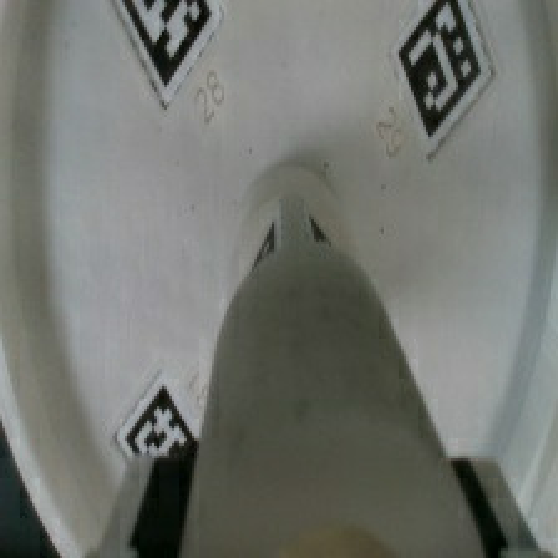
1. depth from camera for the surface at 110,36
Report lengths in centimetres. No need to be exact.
~12 centimetres
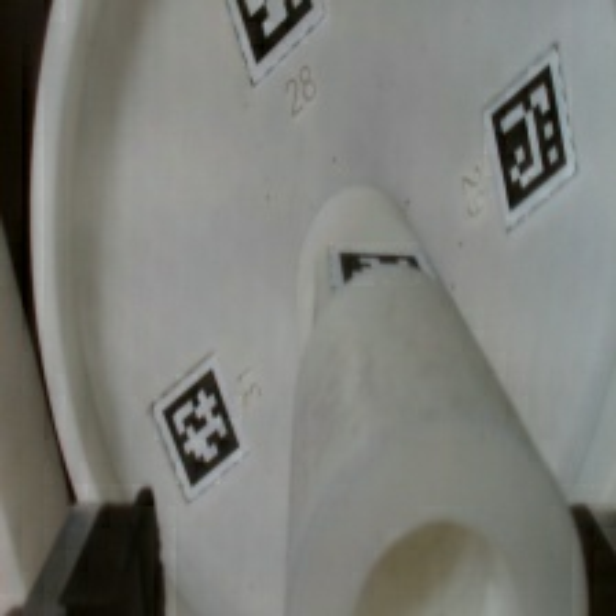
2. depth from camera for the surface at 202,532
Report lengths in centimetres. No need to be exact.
~17 centimetres
